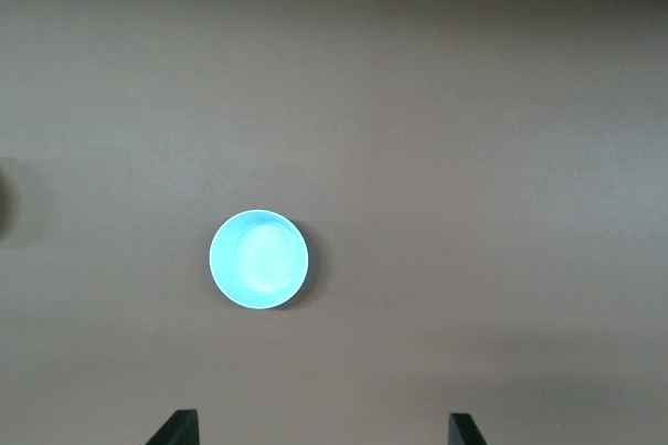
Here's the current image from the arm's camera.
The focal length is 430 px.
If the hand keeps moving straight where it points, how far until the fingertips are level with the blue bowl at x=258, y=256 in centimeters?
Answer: 39.9
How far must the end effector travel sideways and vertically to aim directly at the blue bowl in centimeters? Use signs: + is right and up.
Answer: [-11.2, 2.7]
